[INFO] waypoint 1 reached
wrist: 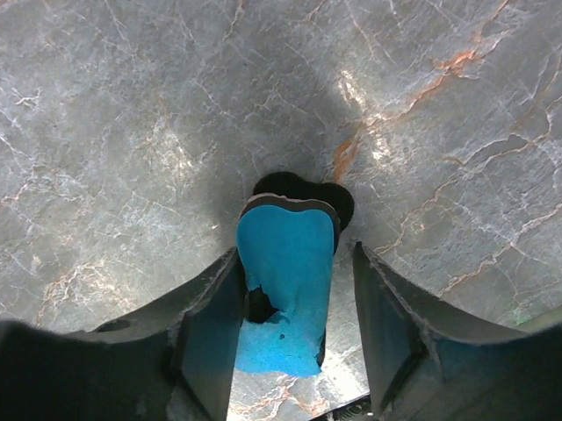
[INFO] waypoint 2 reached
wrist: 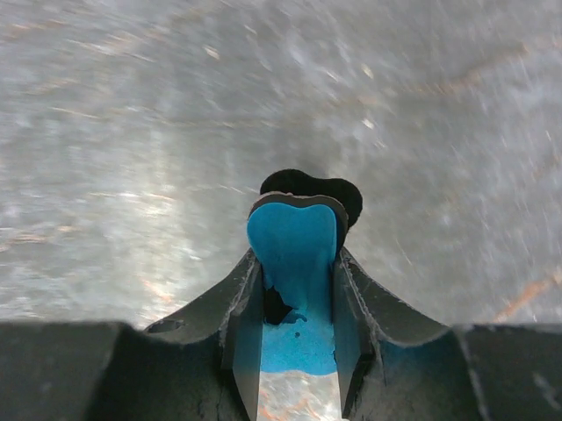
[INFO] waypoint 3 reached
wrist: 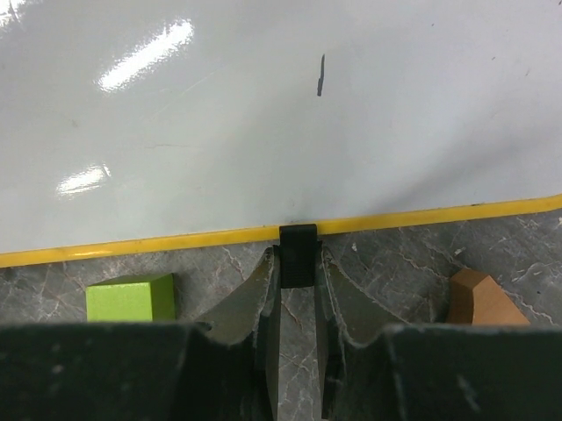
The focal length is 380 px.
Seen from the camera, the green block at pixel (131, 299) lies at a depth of 5.6in.
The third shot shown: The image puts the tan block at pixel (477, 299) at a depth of 5.4in.
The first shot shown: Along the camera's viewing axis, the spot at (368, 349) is 4.5in out.
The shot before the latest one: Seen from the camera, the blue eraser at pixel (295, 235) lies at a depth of 4.9in.
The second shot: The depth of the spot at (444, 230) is 7.3in.
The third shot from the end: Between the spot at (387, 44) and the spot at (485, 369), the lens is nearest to the spot at (485, 369).
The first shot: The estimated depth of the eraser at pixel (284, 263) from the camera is 5.0in.
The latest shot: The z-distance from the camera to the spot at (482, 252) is 6.3in.
